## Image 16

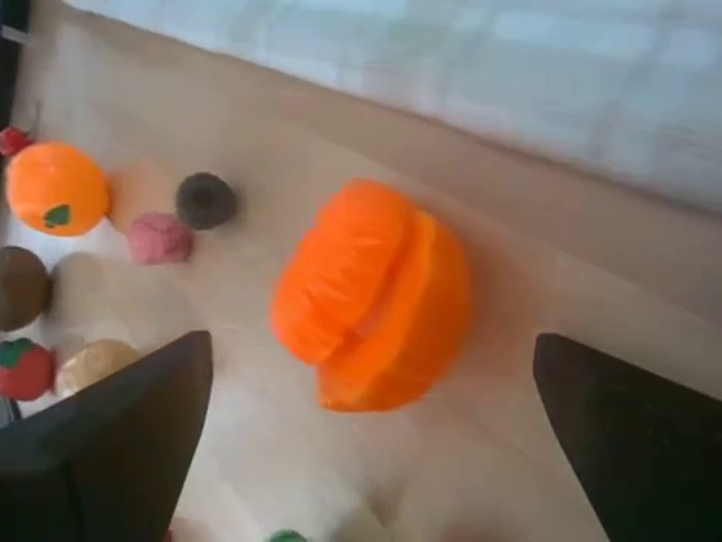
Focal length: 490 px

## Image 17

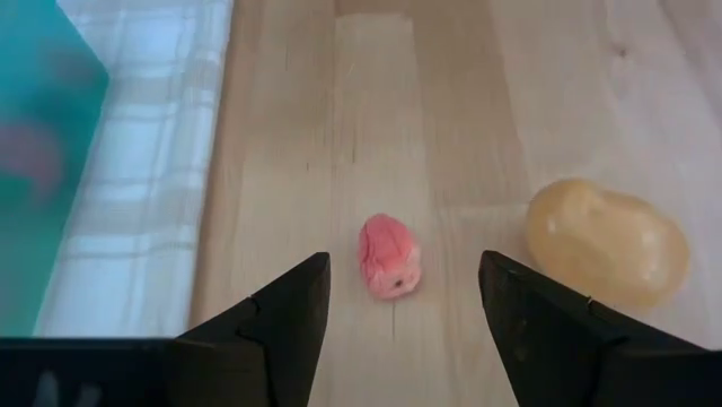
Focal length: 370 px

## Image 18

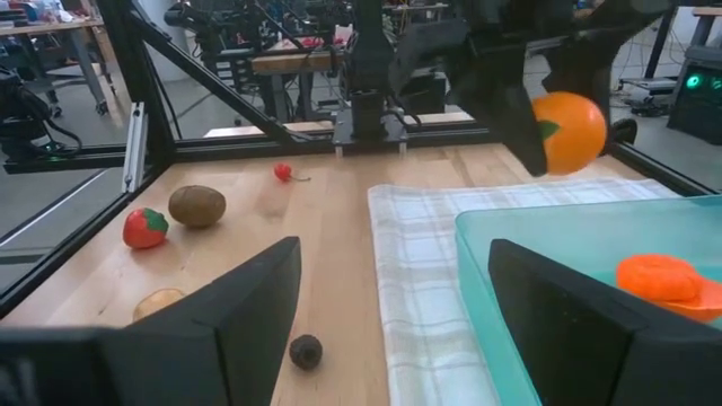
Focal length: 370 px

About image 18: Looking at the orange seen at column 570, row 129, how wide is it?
3 centimeters

